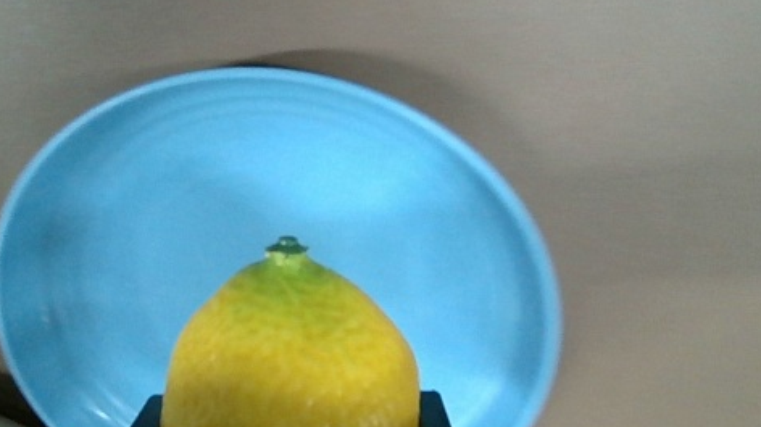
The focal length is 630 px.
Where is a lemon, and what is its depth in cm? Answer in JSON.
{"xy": [291, 413], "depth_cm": 12.4}
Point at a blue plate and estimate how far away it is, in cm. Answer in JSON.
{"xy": [165, 190], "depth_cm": 21.8}
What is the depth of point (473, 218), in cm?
20.8
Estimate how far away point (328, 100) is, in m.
0.195
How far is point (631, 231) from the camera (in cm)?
22.0
